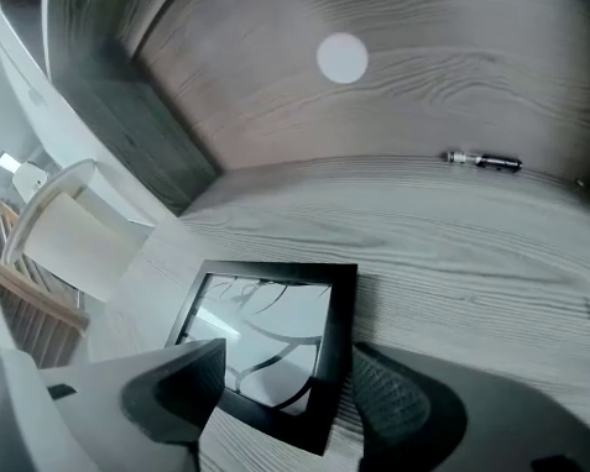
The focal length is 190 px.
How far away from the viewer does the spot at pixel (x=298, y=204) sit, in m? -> 0.211 meters
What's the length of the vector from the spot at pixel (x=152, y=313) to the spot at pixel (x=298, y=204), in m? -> 0.231 meters
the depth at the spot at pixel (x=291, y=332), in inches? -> 4.6 inches
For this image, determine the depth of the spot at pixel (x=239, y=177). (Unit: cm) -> 32.8 centimeters
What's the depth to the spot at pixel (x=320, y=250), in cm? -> 15.9 centimeters
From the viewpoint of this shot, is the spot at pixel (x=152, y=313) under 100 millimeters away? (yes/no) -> no
